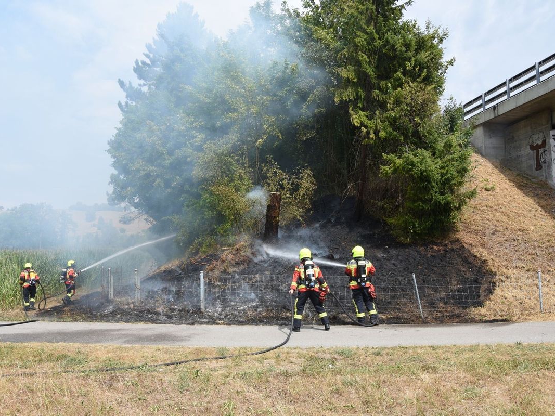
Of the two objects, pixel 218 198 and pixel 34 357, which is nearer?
pixel 34 357

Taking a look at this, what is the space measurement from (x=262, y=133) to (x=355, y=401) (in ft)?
52.3

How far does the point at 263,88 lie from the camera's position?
783 inches

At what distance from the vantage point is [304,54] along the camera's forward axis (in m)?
20.3

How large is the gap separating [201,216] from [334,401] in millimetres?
15669

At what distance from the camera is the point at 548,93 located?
19.0m

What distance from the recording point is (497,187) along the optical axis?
2072 cm

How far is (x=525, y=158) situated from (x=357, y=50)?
1068cm

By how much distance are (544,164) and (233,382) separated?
67.3 ft

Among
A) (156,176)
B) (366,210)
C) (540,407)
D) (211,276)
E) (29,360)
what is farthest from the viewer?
(156,176)

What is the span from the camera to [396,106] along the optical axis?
55.8 ft

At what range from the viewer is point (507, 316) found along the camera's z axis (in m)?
11.4

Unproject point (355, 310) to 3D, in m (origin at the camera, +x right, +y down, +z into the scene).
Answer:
(2.00, 2.65, 12.42)

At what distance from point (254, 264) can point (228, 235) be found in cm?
292

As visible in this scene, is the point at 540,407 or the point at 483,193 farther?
the point at 483,193

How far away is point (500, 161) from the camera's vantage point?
23763 millimetres

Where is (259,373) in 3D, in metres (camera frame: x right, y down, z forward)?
(-0.22, 2.02, 5.86)

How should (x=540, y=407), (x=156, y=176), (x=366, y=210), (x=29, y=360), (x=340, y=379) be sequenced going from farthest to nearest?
(x=156, y=176) > (x=366, y=210) > (x=29, y=360) > (x=340, y=379) > (x=540, y=407)

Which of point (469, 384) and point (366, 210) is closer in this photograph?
point (469, 384)

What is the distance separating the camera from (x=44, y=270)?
67.0ft

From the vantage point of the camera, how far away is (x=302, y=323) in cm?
1114

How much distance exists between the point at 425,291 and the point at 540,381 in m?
8.30

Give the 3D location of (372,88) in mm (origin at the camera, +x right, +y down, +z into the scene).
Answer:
(3572, -4504, 18114)
